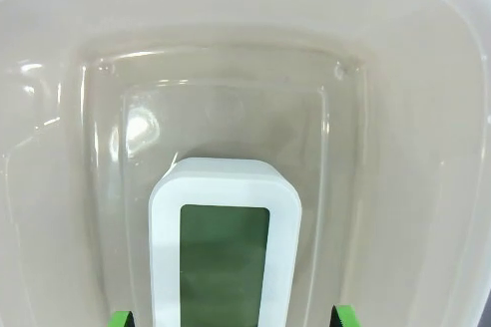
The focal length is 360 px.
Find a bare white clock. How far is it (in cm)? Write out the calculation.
Position in the image: (225, 276)
Endpoints: (152, 277), (292, 280)
Apparent size = sqrt((292 - 152)^2 + (280 - 277)^2) = 140 px
Actual size: about 6.7 cm
Distance from the camera = focal length * actual size / apparent size = 360 * 6.7 / 140 = 17.2 cm
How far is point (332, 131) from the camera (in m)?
0.195
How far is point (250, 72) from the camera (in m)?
0.184
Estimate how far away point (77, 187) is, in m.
0.205
